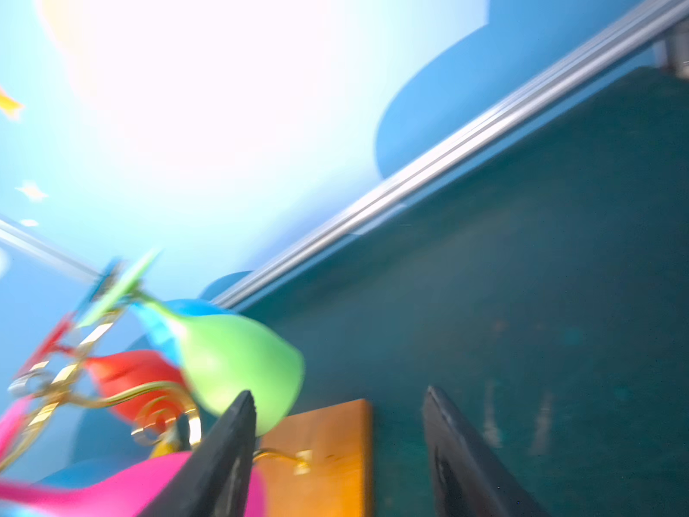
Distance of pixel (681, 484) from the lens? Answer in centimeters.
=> 22.1
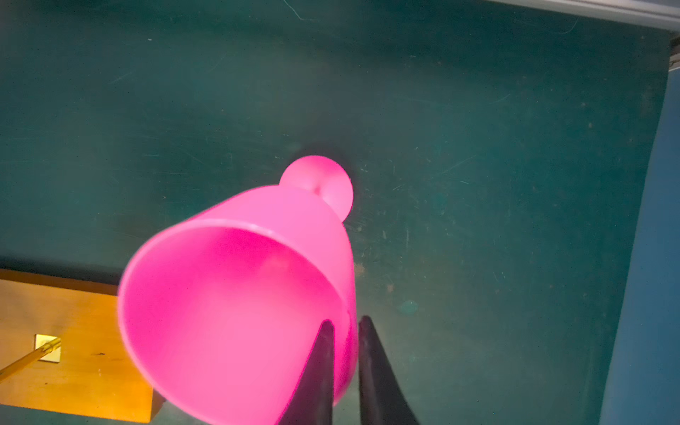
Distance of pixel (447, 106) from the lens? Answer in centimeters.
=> 24.2
